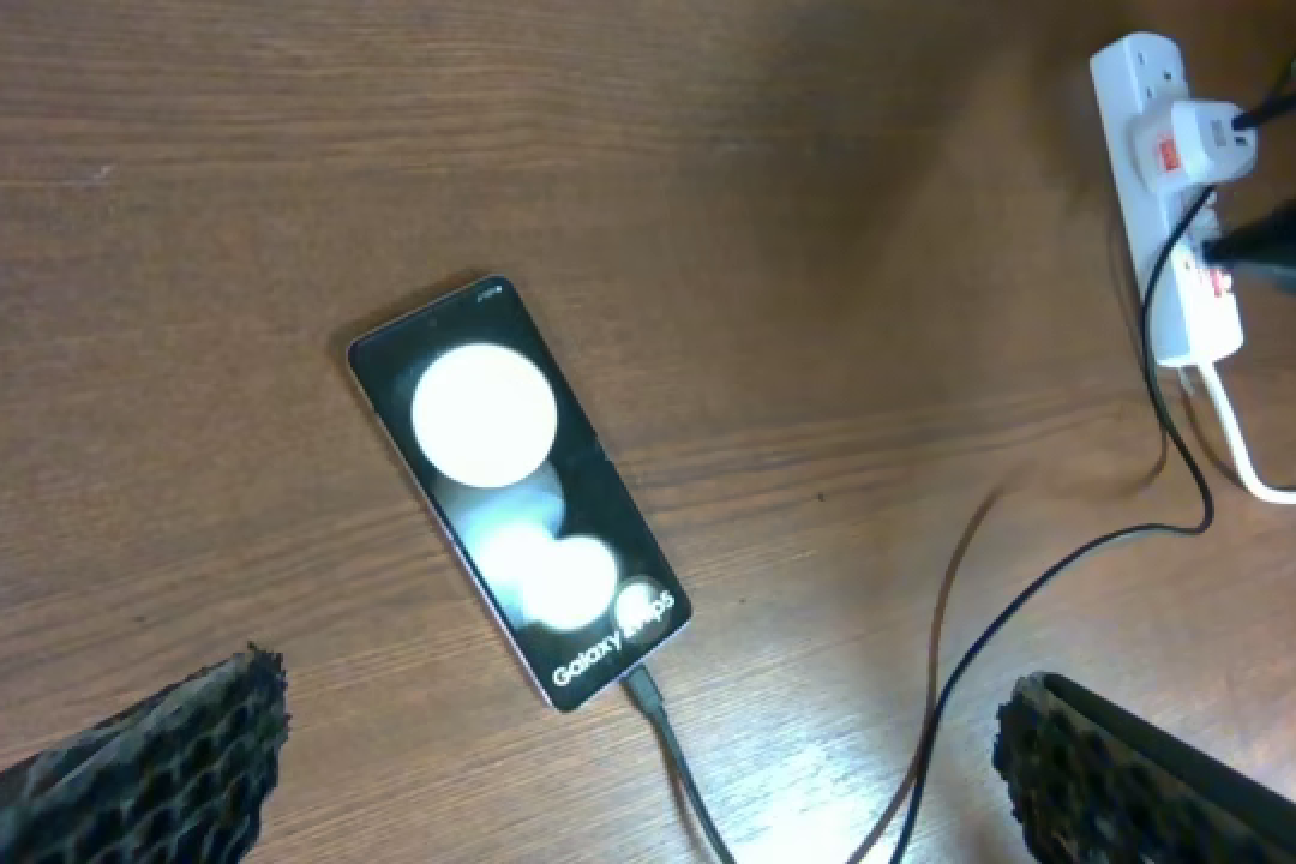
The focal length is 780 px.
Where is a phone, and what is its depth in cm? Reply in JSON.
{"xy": [457, 373], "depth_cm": 30.1}
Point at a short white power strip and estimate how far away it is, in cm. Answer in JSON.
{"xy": [1134, 68], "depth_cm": 47.2}
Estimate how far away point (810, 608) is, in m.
0.364
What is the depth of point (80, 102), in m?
0.268
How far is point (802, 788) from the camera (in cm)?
35.1
